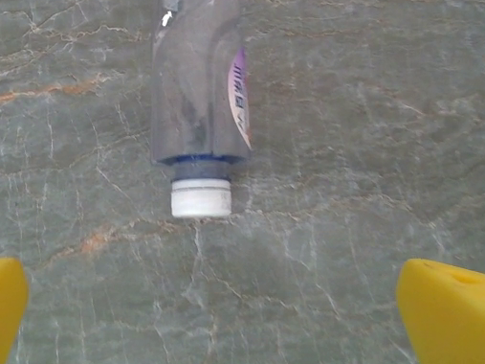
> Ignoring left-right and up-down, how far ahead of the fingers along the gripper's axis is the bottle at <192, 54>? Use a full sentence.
Measured along the approach axis, the fingertips are short of the bottle at <192, 54> by 131 millimetres.
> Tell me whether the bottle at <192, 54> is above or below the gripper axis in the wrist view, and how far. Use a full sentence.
In the end effector frame, the vertical misalignment between the approach axis and the bottle at <192, 54> is 24 millimetres up.
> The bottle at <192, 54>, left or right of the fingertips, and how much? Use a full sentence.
I need to move sideways to line up with the bottle at <192, 54>, and the move is 10 millimetres left.
